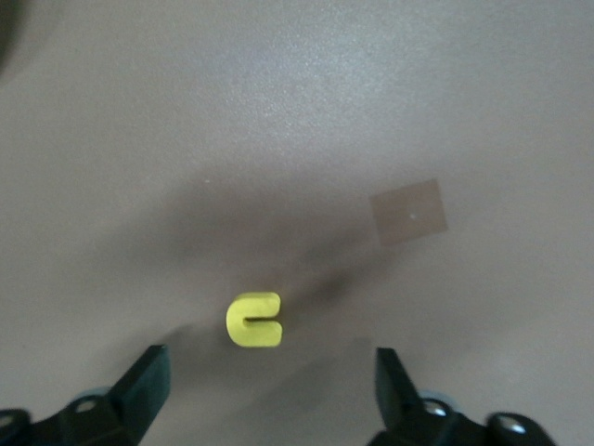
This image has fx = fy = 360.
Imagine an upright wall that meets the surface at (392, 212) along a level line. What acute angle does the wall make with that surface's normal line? 0°
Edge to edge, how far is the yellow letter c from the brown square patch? 5.1 centimetres
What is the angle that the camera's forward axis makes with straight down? 10°
